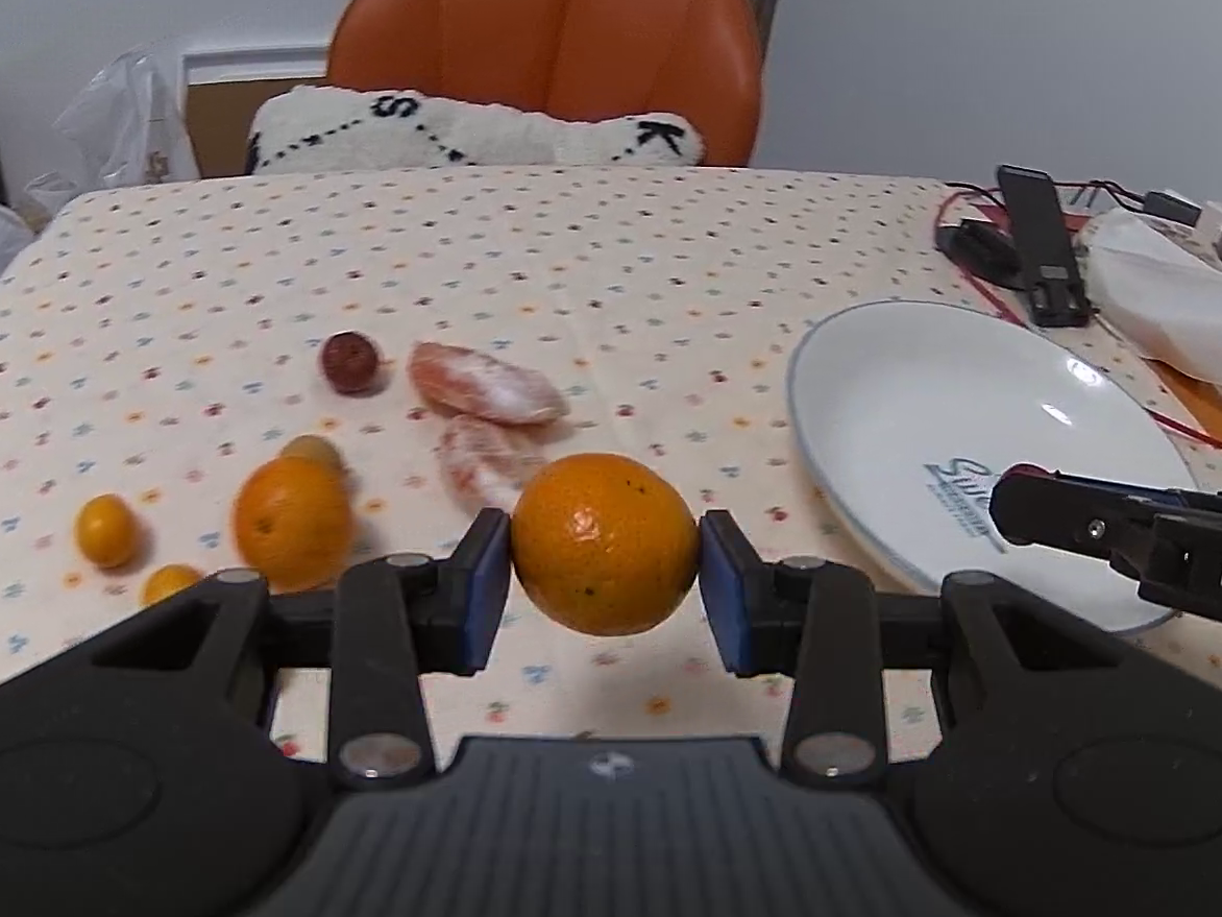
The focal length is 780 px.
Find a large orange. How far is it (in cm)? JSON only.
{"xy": [603, 533], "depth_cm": 13.9}
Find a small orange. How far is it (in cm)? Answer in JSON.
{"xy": [104, 529], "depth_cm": 21.9}
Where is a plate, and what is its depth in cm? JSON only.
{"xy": [915, 402], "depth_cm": 35.5}
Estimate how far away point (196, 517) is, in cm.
25.3
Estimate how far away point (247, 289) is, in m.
0.376
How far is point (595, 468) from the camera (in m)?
0.150
